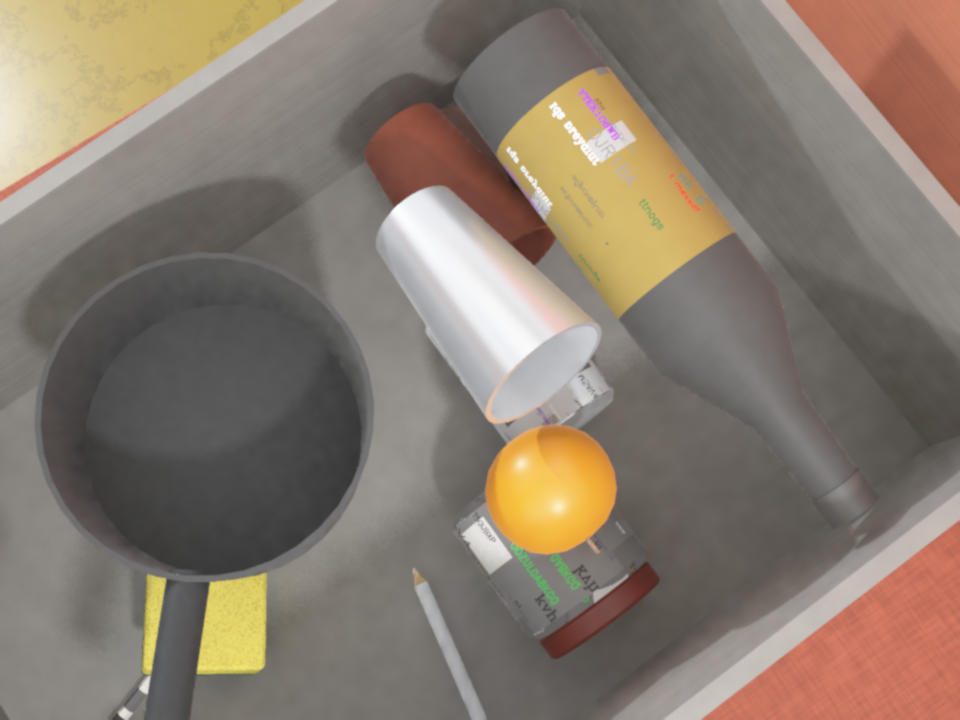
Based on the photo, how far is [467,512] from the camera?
27.91 inches

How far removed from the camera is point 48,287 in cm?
68.7

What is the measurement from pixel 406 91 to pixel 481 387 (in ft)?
0.86

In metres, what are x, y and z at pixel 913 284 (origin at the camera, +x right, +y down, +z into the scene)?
(0.239, -0.042, 0.663)

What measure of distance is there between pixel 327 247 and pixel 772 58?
12.80 inches

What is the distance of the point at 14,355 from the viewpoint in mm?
737

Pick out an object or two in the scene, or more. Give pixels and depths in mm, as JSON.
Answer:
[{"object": "pot", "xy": [203, 433], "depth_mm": 699}, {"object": "bottle", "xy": [653, 244], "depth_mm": 597}]

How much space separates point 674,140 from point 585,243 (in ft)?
0.81

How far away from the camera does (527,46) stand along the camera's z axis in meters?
0.61

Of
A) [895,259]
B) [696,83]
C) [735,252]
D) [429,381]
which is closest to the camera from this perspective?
[735,252]

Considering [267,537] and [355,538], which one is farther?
[355,538]

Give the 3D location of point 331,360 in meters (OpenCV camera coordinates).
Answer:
(-0.089, 0.000, 0.716)

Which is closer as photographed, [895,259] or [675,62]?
[895,259]

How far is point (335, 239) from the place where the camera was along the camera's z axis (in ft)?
2.68

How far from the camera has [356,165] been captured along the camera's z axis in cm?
82.5

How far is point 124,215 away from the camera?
0.67 meters

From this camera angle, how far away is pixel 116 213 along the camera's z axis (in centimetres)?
66.3

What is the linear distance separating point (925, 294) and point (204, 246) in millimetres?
442
